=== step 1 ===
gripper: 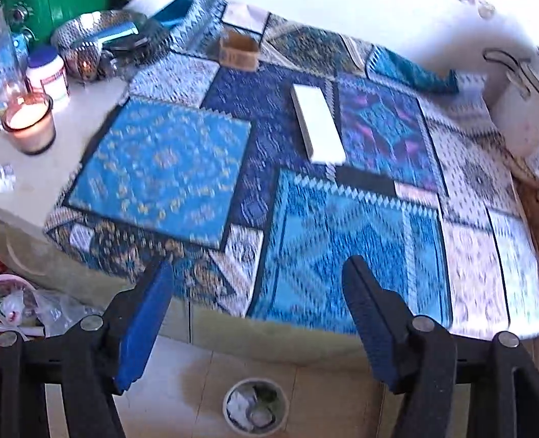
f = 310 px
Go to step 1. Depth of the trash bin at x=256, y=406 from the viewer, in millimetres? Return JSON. {"result_mm": 782}
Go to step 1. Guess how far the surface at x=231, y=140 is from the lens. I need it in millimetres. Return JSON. {"result_mm": 420}
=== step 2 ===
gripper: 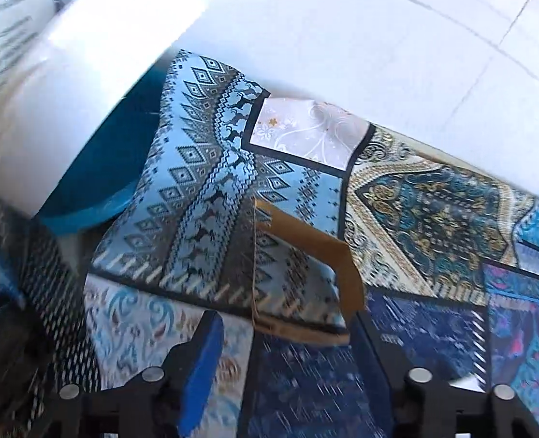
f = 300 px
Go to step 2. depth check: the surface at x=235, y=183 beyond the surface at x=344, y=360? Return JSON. {"result": true}
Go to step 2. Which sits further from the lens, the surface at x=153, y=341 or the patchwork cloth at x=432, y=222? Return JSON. {"result": "patchwork cloth at x=432, y=222"}
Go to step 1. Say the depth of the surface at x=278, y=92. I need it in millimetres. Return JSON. {"result_mm": 502}
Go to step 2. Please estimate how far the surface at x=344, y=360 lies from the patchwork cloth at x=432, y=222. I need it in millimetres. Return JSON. {"result_mm": 154}
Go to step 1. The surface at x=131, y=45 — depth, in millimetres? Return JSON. {"result_mm": 397}
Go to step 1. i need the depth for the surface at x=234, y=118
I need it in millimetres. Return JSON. {"result_mm": 445}
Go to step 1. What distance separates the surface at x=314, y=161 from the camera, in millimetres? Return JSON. {"result_mm": 432}
